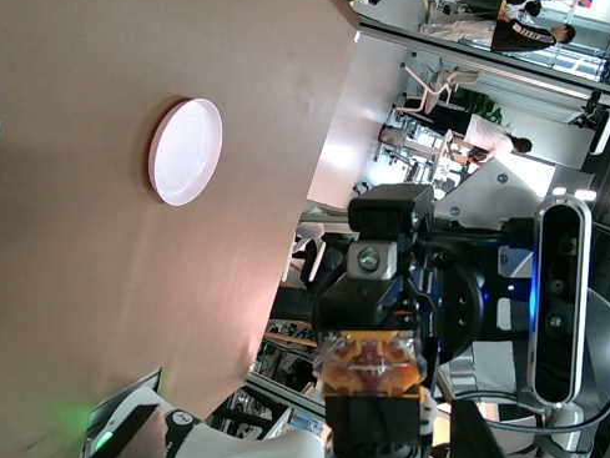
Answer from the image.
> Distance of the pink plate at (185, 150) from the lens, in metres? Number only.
0.841
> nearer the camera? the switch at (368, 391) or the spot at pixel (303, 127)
switch at (368, 391)
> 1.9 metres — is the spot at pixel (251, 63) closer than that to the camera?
Yep.
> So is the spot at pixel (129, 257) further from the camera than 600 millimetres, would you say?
Yep.
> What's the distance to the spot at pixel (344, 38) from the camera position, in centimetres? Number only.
138.1
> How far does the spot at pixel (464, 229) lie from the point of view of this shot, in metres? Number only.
0.248
